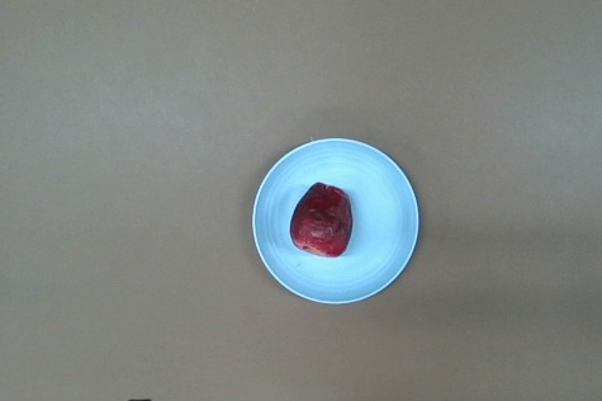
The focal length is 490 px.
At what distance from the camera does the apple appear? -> 52.3 cm.
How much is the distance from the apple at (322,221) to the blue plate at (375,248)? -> 10.9 cm.
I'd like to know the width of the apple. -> 6.6 cm.
